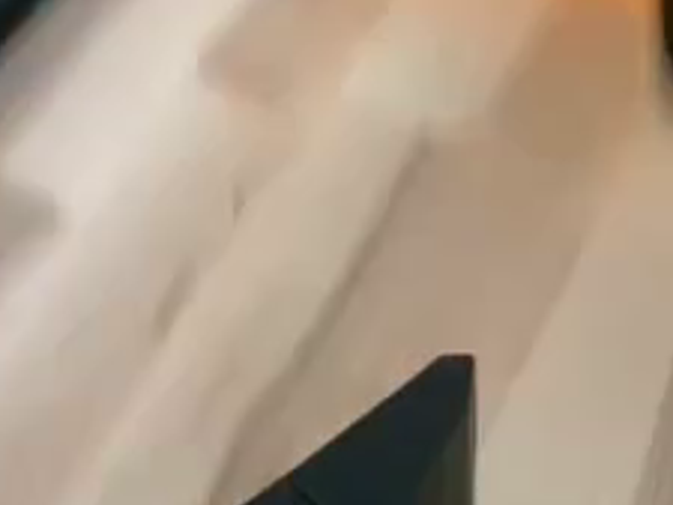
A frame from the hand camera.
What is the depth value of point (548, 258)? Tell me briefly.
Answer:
Roughly 10.4 in from the viewpoint.
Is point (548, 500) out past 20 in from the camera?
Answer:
nope
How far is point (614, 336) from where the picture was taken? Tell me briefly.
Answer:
Roughly 10.0 in from the viewpoint.
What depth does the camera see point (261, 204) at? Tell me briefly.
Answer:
Depth: 11.2 in.
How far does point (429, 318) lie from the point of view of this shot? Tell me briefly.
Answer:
Roughly 10.4 in from the viewpoint.
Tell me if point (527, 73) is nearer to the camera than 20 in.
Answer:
yep
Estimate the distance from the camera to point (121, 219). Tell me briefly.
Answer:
11.4 in or so.
